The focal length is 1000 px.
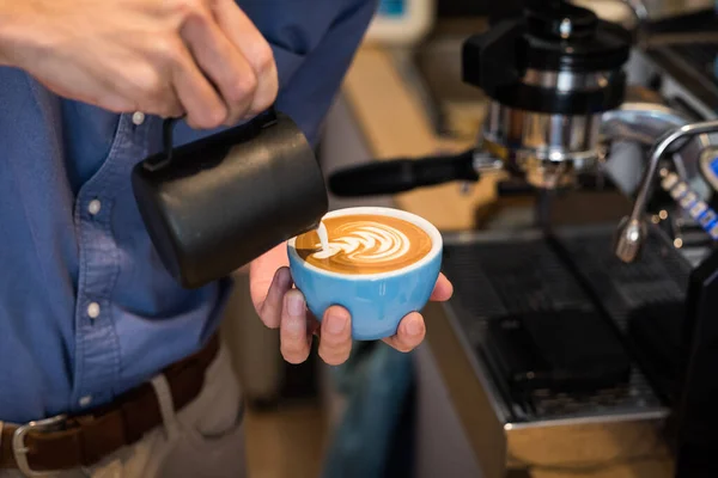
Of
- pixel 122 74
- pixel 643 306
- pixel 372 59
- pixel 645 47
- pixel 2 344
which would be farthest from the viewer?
pixel 372 59

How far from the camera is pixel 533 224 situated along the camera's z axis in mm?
1379

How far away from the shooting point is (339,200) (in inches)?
77.4

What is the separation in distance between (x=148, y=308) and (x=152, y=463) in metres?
0.17

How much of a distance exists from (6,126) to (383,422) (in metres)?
0.98

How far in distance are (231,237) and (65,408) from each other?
39cm

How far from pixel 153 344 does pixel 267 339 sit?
1.33 meters

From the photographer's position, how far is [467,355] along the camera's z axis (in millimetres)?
1123

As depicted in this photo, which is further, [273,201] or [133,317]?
[133,317]

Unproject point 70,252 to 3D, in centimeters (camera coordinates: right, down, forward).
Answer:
(-26, 1, 90)

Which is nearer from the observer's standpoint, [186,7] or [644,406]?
[186,7]

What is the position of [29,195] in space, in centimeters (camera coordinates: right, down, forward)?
(-28, -4, 84)

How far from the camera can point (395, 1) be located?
2.13m

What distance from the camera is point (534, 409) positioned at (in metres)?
1.03

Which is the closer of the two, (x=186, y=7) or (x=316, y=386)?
(x=186, y=7)

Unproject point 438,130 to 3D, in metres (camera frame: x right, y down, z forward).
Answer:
(0.14, -0.19, 1.79)

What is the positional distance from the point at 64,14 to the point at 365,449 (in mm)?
1215

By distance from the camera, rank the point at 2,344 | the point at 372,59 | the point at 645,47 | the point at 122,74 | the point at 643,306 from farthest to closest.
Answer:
1. the point at 372,59
2. the point at 645,47
3. the point at 643,306
4. the point at 2,344
5. the point at 122,74

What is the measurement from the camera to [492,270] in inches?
49.9

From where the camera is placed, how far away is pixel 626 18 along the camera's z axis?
189 cm

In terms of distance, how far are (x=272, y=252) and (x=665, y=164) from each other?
1.49 ft

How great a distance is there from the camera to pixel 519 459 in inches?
40.0

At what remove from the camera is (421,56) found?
2.16 metres
